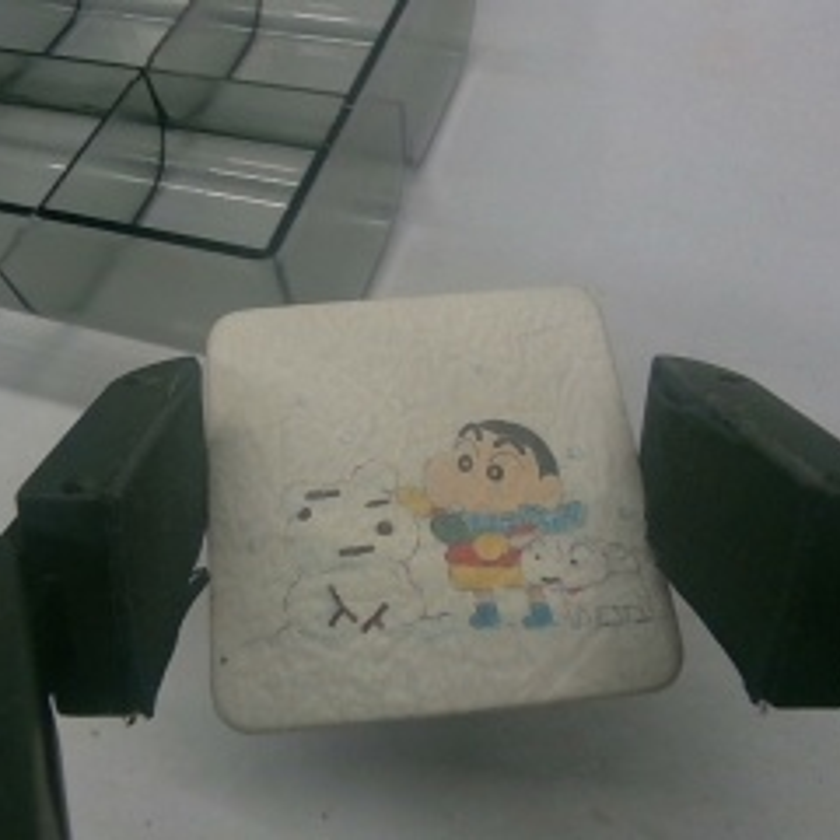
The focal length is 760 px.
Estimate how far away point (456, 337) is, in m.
0.098
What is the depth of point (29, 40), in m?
0.210
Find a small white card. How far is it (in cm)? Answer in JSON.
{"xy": [439, 586], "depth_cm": 8.5}
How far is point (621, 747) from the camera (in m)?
0.116
